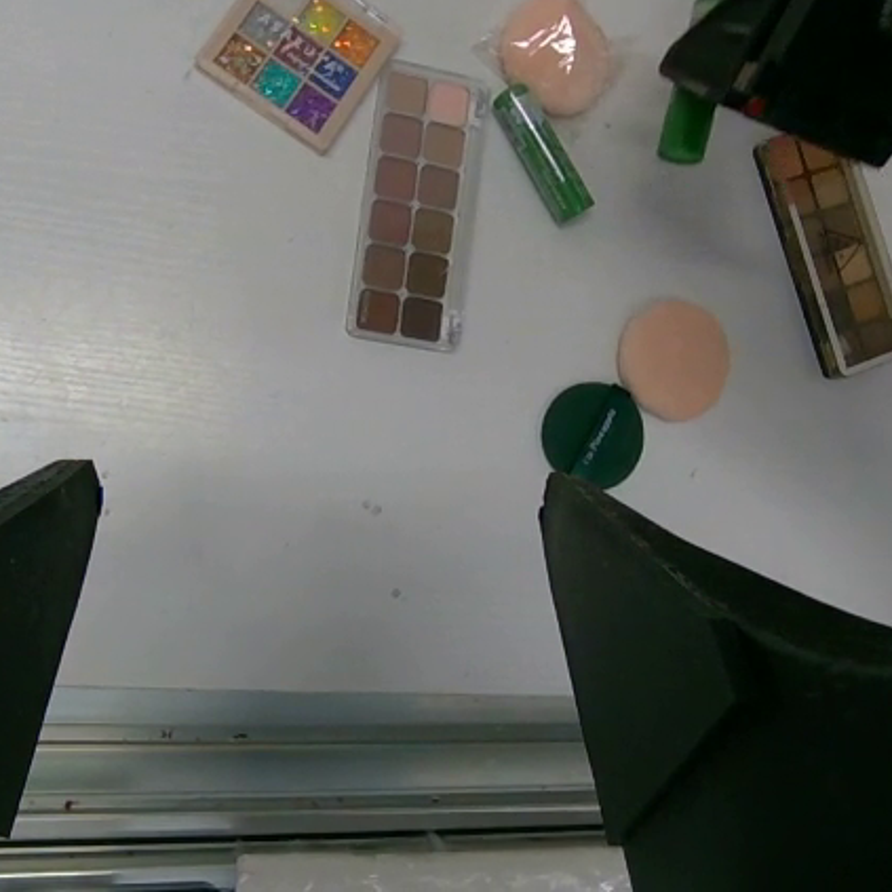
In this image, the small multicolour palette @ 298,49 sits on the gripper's left.
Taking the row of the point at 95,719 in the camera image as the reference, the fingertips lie above it.
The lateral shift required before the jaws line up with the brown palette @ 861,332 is 0.272 m to the right.
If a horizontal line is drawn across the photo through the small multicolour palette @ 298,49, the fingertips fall below it.
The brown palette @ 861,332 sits 0.429 m from the camera.
